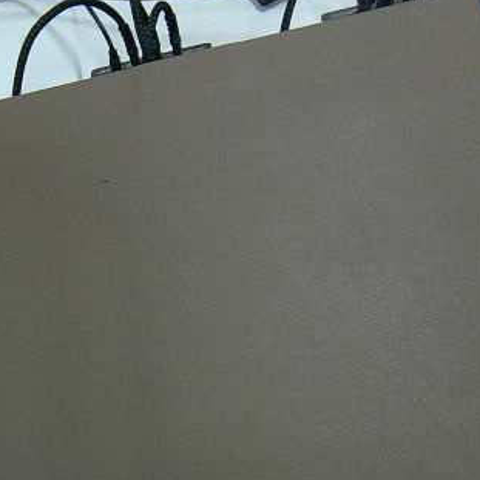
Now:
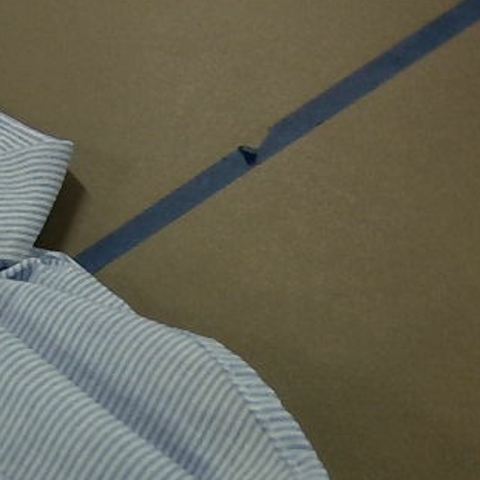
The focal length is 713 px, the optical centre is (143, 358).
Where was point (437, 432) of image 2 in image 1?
out of view
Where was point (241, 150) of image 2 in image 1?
out of view
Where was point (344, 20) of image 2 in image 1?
out of view
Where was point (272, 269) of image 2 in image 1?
out of view
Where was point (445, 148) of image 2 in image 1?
out of view
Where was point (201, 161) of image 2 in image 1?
out of view
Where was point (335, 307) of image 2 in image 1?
out of view
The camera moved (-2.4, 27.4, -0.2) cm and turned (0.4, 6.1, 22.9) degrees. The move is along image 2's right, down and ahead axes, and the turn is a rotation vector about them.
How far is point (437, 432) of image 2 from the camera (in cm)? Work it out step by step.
In image 1: out of view, so can't triangulate
Depth ≈ 18.7 cm
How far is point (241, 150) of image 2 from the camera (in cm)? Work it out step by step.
In image 1: out of view, so can't triangulate
Depth ≈ 23.2 cm
